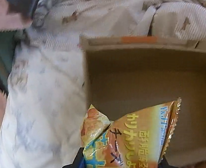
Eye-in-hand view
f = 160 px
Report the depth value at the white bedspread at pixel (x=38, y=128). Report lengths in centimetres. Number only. 32.1
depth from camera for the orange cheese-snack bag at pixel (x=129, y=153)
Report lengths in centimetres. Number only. 9.5
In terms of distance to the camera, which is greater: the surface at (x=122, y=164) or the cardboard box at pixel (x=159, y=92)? cardboard box at pixel (x=159, y=92)
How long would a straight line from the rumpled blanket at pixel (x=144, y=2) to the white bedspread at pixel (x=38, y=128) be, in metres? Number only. 0.524
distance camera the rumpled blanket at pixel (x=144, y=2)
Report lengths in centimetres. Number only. 50.1
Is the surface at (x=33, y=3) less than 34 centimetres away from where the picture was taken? No
